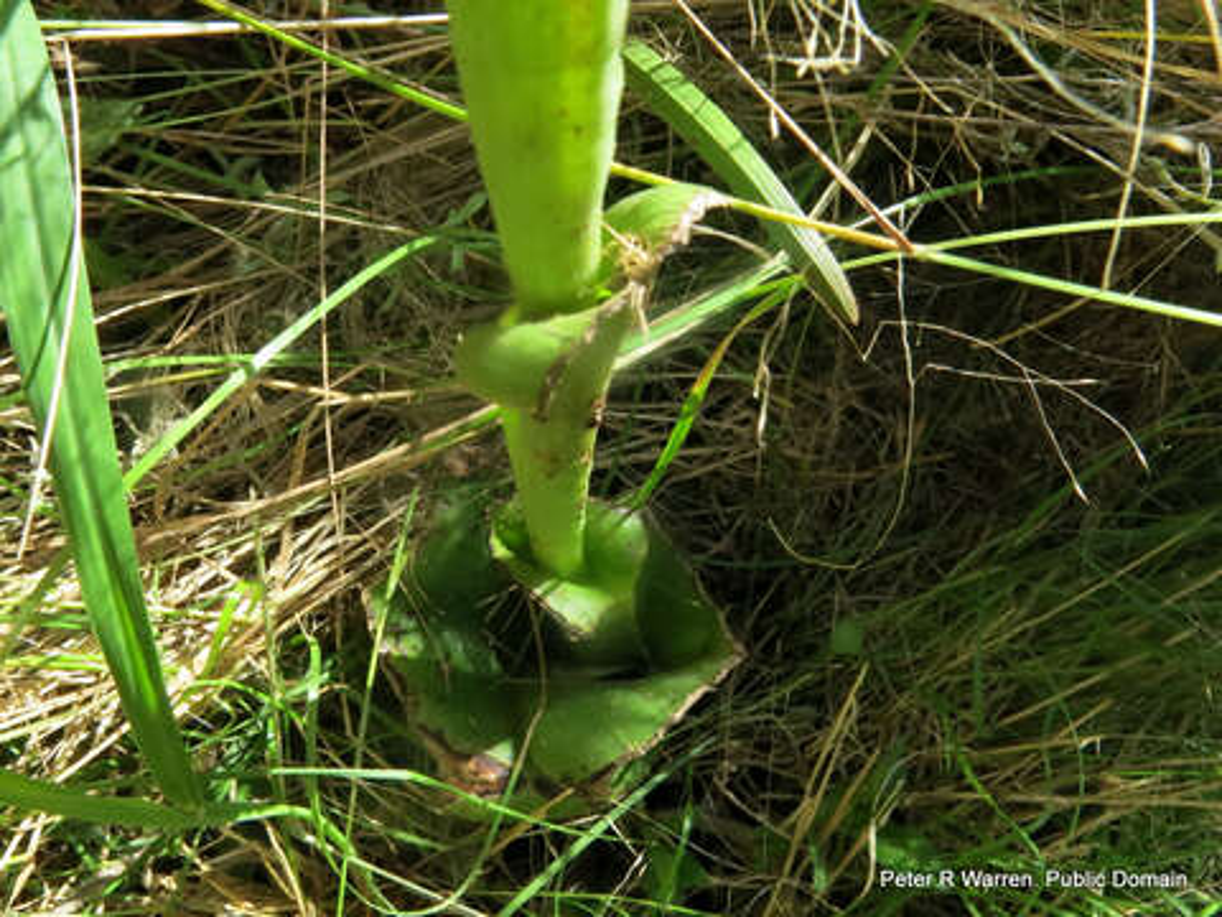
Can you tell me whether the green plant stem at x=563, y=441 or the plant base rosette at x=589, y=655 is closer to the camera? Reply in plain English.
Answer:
The green plant stem.
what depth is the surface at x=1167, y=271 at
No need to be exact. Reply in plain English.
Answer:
Close to 20 inches.
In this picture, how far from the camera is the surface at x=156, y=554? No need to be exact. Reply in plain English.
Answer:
Around 19 inches.
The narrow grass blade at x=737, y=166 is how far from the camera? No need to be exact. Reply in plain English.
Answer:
About 16 inches.
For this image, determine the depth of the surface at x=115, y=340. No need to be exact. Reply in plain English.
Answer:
Roughly 20 inches from the viewpoint.
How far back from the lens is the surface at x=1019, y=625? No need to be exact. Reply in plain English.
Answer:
The surface at x=1019, y=625 sits about 18 inches away.
